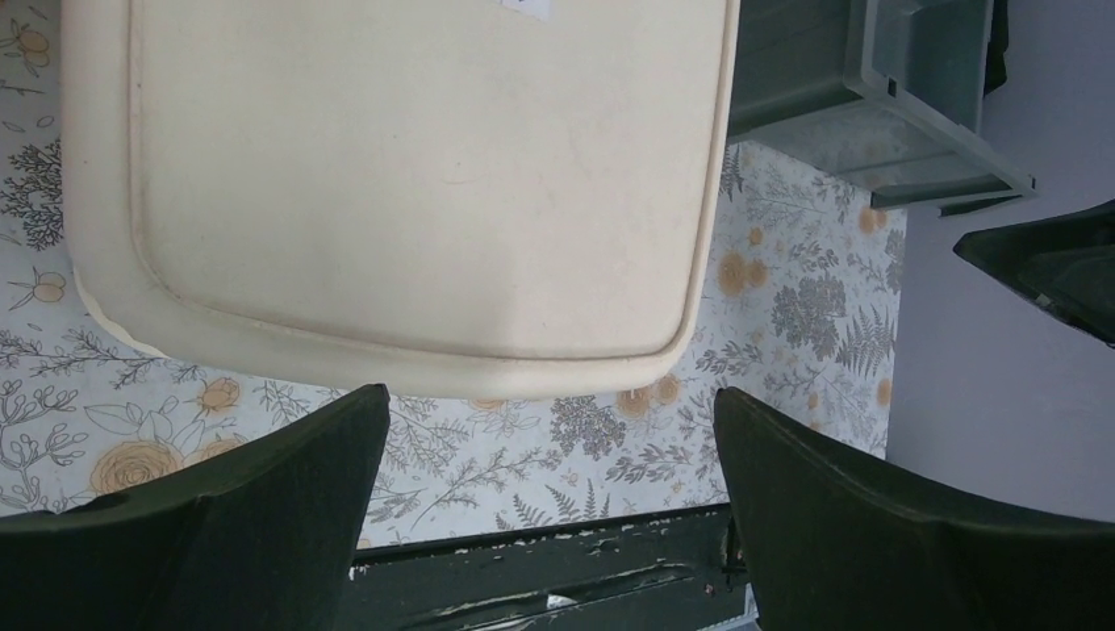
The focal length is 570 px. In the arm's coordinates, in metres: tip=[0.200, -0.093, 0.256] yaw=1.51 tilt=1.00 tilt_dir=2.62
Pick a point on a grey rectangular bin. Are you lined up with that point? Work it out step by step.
Grey rectangular bin: pixel (857, 91)
Spot straight below the gripper: (459, 372)
Gap right in the picture ~ 0.330 m
Gap up in the picture ~ 0.182 m
Picture right, in the arm's axes = (cos(yaw), sin(yaw)) = (cos(1.51), sin(1.51)) = (0.061, 0.998)
Picture up, in the arm's axes = (-sin(yaw), cos(yaw)) = (-0.998, 0.061)
Move = gap right * picture right + gap up * picture up = 0.330 * (0.061, 0.998) + 0.182 * (-0.998, 0.061) = (-0.162, 0.340) m
New position = tip + move = (0.200, -0.093) + (-0.162, 0.340) = (0.038, 0.247) m
Distance to move = sqrt((-0.162)**2 + 0.340**2) = 0.377 m
Lined up (within 0.02 m)? 0.377 >= 0.02, so no
